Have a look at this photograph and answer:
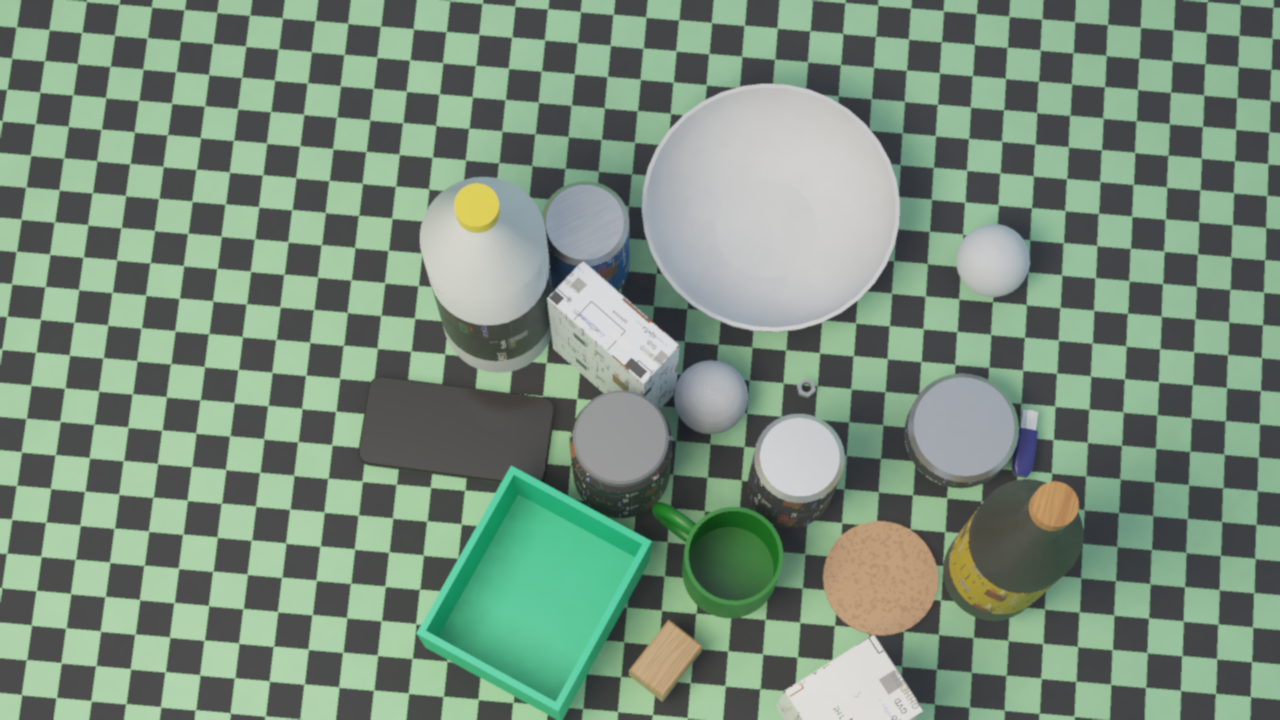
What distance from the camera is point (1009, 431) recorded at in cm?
196.5

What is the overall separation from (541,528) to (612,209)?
256 mm

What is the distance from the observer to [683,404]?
6.428 feet

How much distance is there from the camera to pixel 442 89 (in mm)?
2062

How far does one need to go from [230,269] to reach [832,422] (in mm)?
488

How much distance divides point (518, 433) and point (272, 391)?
19.6cm

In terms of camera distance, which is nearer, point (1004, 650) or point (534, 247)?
point (534, 247)

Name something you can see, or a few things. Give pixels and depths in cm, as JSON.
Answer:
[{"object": "ball", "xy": [993, 260], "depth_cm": 197.4}, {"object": "mug", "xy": [726, 558], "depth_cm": 197.3}]

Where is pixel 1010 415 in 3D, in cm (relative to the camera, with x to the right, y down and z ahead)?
(28.4, 4.2, 196.8)

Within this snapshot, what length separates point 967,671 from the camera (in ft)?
6.425

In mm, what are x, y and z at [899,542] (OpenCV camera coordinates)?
(199, 140, 1977)

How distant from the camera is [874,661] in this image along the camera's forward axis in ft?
6.039

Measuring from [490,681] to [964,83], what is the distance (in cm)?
60.9

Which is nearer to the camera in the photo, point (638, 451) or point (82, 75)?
point (638, 451)

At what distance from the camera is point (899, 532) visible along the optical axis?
197.8 cm

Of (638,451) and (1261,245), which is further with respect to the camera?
(1261,245)

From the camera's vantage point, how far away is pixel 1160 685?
1.957 meters

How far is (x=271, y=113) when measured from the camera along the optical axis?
6.749 feet
